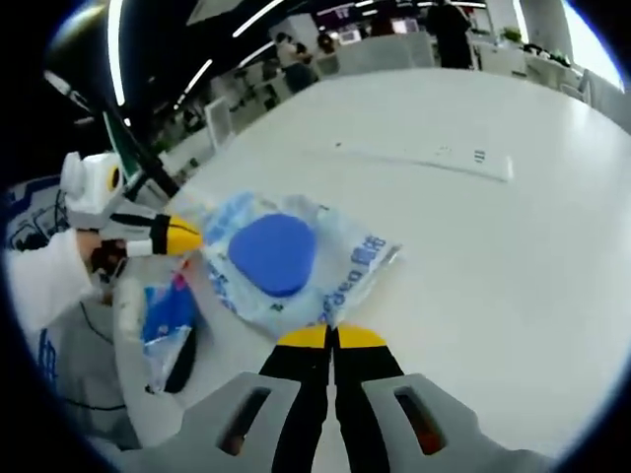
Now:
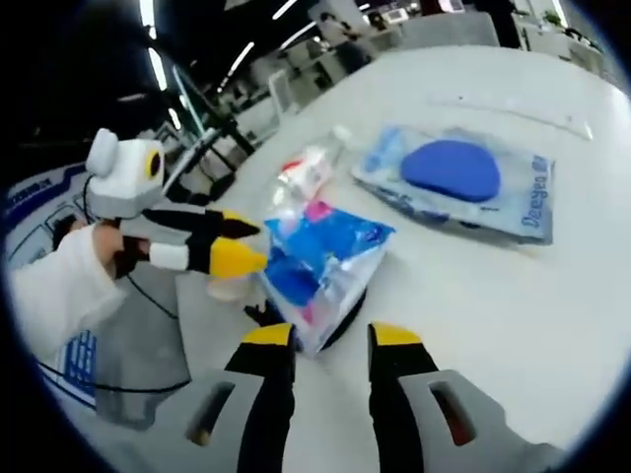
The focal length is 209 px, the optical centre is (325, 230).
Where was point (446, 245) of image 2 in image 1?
[242, 334]
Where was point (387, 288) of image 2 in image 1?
[204, 358]
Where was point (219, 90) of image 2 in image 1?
[175, 107]
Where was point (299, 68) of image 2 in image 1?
[252, 88]
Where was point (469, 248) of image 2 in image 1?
[259, 342]
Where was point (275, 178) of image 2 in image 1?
hidden
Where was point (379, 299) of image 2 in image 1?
[199, 365]
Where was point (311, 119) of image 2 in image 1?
[217, 165]
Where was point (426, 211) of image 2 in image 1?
[230, 300]
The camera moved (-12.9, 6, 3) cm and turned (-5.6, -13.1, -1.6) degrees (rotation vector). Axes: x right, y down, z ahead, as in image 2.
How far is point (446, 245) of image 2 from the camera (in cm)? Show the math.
In image 1: (242, 334)
Lens distortion: too large to triangulate
Depth by eye ~ 14.3 cm
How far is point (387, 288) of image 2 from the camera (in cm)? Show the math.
In image 1: (204, 358)
Lens distortion: too large to triangulate
Depth by eye ~ 15.0 cm
